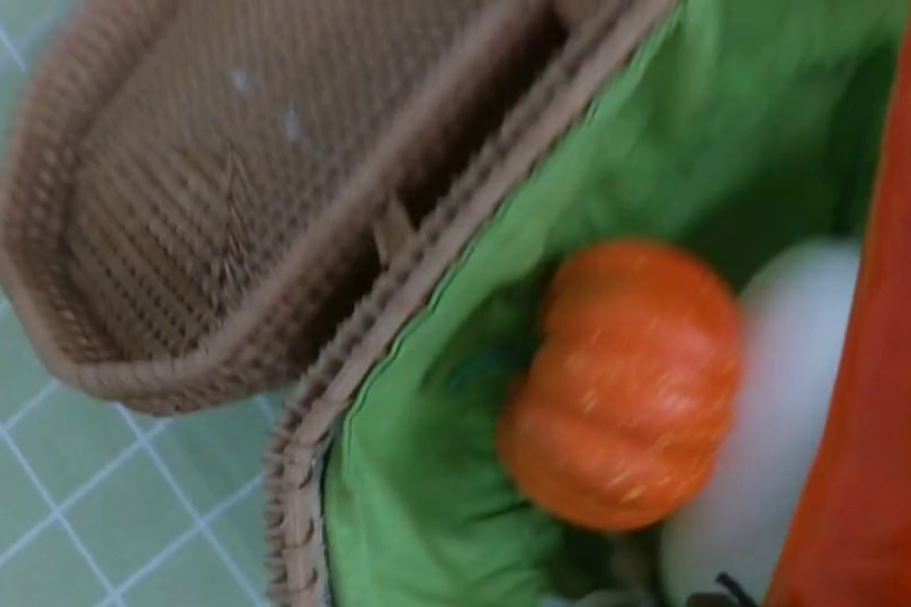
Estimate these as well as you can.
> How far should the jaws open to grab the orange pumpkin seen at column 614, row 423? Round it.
5 cm.
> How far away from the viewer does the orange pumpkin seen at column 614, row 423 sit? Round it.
24 cm.
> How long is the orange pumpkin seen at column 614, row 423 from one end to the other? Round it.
8 cm.
